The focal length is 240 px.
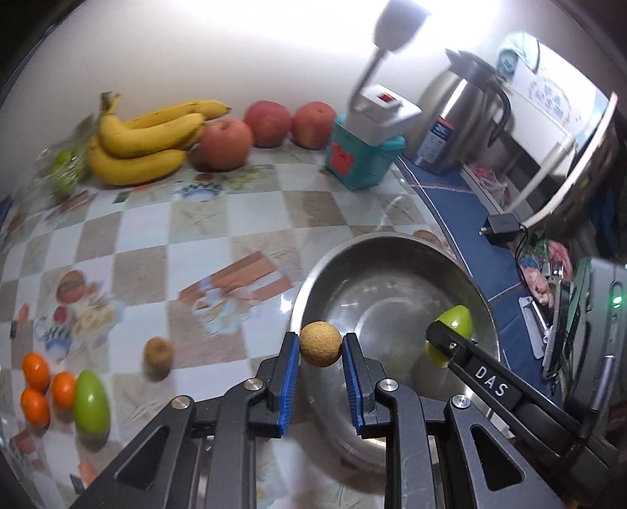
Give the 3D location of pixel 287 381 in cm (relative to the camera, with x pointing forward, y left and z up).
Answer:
(8.1, 1.1, -3.8)

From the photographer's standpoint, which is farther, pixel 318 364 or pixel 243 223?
pixel 243 223

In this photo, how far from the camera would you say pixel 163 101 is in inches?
9.45

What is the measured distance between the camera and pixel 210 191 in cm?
25.0

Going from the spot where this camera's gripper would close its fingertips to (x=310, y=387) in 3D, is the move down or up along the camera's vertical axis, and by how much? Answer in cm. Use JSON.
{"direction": "down", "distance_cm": 4.1}

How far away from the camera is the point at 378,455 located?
14.0 cm

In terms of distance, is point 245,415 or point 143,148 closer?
point 245,415

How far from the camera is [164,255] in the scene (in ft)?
0.66

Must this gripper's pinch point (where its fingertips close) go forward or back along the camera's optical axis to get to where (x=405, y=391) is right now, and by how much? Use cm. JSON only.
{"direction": "back", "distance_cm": 5.8}

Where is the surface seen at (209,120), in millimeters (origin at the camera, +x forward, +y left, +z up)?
(255, 148, 212)

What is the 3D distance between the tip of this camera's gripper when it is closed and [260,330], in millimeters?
80

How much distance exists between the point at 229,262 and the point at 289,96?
306mm

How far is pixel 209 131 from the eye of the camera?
0.766 ft

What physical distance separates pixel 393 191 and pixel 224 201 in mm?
238

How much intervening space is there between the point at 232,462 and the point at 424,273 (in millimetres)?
262

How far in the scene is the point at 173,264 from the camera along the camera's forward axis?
200 millimetres

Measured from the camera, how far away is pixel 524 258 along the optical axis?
356 mm

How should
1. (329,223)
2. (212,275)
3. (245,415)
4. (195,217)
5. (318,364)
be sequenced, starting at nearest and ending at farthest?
(245,415) < (318,364) < (212,275) < (195,217) < (329,223)

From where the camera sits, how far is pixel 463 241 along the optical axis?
1.062ft

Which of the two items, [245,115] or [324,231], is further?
[245,115]

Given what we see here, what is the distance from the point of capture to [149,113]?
21.4cm

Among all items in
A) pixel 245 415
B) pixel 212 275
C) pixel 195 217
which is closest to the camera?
pixel 245 415

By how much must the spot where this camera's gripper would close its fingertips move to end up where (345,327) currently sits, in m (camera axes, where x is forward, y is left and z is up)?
(0.082, -0.026, -0.012)

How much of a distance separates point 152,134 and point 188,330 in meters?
0.24

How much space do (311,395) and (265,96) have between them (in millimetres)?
412

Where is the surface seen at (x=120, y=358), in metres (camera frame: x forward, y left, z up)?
(0.146, 0.170, -0.072)

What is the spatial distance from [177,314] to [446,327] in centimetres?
21.7
